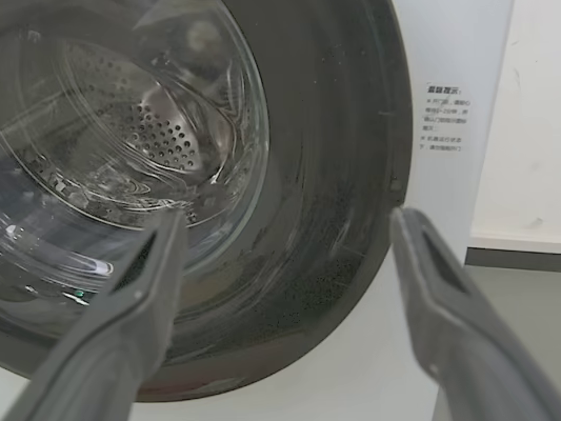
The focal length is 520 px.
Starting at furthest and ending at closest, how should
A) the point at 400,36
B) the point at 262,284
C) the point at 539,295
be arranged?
1. the point at 539,295
2. the point at 262,284
3. the point at 400,36

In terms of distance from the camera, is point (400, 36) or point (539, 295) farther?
point (539, 295)

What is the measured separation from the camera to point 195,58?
15.84 inches

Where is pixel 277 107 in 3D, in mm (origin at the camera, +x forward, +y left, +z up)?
(360, 3, 72)

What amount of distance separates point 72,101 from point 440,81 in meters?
0.305

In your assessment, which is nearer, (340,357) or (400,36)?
(400,36)

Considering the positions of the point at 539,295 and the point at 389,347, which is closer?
the point at 389,347

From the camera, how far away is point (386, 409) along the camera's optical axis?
1.664ft

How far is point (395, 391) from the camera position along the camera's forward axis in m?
0.495

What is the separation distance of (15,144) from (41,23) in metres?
0.120

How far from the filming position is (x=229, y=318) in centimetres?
43.5

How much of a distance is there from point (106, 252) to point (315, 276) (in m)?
0.209

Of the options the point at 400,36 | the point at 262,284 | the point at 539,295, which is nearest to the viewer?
the point at 400,36

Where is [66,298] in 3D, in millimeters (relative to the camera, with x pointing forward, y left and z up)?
(476, 195, -80)

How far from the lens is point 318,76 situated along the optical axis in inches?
13.15

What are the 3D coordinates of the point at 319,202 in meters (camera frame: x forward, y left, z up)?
(0.371, -0.027, 0.006)

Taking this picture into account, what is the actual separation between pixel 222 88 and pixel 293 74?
85mm

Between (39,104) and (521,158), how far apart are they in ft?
2.906

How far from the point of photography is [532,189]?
1042mm

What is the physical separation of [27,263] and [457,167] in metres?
0.385

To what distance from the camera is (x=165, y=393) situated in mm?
470

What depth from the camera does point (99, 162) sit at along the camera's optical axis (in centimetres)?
47.3

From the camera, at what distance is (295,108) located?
0.353 m
